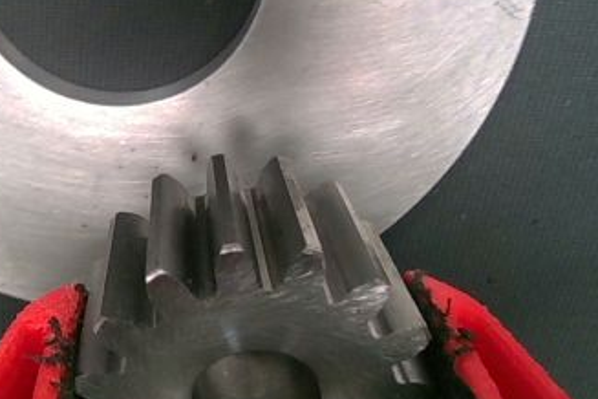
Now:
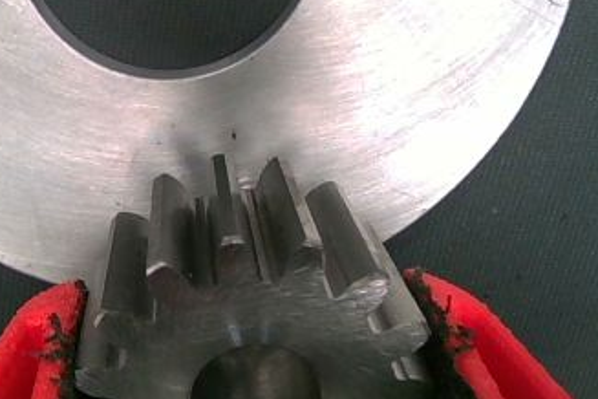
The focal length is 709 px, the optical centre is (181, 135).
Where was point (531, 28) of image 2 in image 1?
[492, 41]
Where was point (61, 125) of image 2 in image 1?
[23, 152]
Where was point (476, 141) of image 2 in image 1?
[440, 154]
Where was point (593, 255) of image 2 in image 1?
[565, 256]
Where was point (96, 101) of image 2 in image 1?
[55, 129]
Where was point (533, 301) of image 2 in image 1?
[505, 301]
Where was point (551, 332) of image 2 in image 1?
[525, 330]
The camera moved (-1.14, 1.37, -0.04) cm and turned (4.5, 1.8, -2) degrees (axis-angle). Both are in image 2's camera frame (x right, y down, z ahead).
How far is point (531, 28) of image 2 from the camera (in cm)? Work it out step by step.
Match in image 1: (492, 41)
Lens distortion: small
Without the rotation = (492, 41) rotated by (-4.5, -1.8, 2) degrees = (466, 108)
Shift in y = 108 - 28 = 80 px
Pixels from centre = 108 - 135 = -27 px
Depth = (focal length · move down - pixels from centre · move ahead) / shift = (709 · 1.37 - (-27) · (-0.04)) / 80 = (971.33 - 1.08) / 80 = 970.25 / 80 = 12.1 cm
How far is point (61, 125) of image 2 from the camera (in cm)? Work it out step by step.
Match in image 1: (23, 152)
Lens distortion: small
Without the rotation = (23, 152) rotated by (-4.5, -1.8, 2) degrees = (-3, 202)
Shift in y = 202 - 125 = 77 px
Pixels from centre = 202 - 135 = 67 px
Depth = (focal length · move down - pixels from centre · move ahead) / shift = (709 · 1.37 - 67 · (-0.04)) / 77 = (971.33 - (-2.68)) / 77 = 974.01 / 77 = 12.6 cm
